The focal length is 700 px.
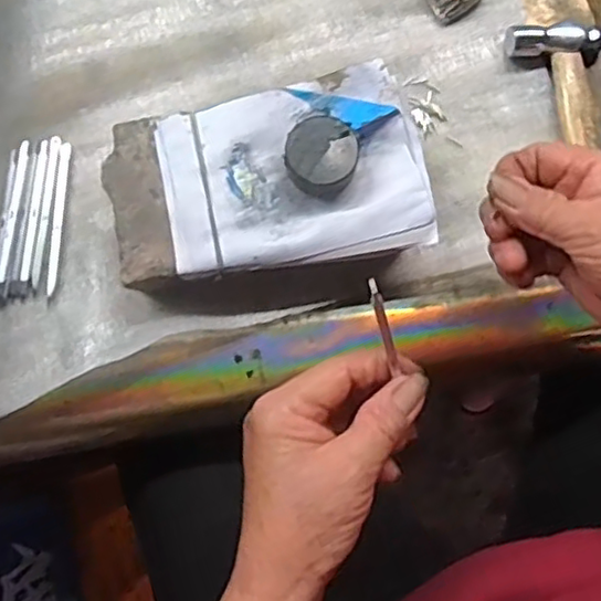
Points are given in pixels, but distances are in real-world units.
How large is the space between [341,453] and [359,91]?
189mm

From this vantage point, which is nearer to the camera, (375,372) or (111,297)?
(375,372)

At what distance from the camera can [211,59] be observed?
0.414 metres

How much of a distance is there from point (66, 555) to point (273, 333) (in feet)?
1.037

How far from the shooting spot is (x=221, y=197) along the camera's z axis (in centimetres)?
37.0

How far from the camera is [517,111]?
1.369 feet

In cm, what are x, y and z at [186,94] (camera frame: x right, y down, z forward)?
(-6.9, -12.5, 41.5)

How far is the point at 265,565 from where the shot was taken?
0.301 meters

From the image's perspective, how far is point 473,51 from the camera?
424mm

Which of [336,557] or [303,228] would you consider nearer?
[336,557]

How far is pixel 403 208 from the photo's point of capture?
0.370 meters

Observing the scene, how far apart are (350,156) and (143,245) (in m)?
0.117

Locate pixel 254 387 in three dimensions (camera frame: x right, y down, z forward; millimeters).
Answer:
(-25, 46, 408)

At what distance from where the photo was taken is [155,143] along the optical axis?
0.374 metres

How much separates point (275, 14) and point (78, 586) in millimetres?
465

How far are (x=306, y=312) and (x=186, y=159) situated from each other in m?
0.108

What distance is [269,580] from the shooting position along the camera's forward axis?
11.82 inches

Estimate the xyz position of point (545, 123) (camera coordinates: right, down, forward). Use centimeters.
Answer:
(15.1, -11.0, 41.5)

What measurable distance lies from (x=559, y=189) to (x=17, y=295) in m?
0.292

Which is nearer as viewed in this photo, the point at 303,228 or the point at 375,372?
the point at 375,372

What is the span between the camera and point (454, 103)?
1.382ft
